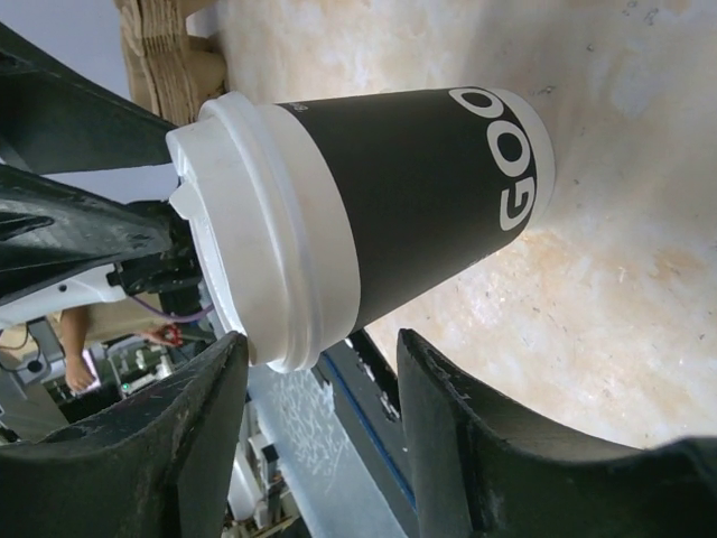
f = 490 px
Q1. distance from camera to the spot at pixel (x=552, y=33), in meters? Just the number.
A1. 0.164

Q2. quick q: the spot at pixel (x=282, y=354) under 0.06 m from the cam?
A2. No

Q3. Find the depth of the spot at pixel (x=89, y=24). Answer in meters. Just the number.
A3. 0.580

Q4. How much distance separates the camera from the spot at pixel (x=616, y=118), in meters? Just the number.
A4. 0.155

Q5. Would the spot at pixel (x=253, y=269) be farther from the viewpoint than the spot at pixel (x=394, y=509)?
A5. No

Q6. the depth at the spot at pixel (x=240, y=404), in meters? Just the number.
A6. 0.130

